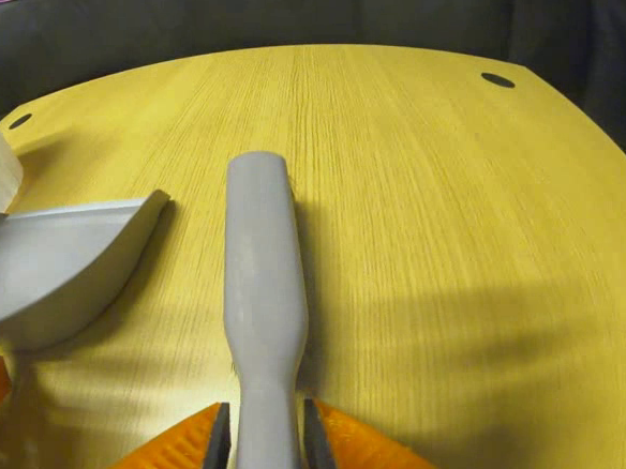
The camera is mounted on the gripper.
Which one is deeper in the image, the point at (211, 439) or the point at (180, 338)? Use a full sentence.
Out of the point at (180, 338) and the point at (211, 439), the one further from the camera is the point at (180, 338).
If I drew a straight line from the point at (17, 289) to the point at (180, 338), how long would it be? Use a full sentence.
distance from the point at (17, 289) to the point at (180, 338) is roughly 0.152m
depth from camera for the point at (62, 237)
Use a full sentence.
From the viewpoint of this photo, the point at (62, 237) is 0.232m away.
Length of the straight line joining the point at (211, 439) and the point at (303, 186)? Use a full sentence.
The point at (211, 439) and the point at (303, 186) are 0.199m apart.
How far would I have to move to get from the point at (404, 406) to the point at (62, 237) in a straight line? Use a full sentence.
The distance from the point at (404, 406) to the point at (62, 237) is 0.276m.
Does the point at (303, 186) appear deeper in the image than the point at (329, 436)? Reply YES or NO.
YES.
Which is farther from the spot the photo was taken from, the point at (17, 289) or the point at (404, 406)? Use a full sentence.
Between the point at (17, 289) and the point at (404, 406), the object deeper in the scene is the point at (17, 289).
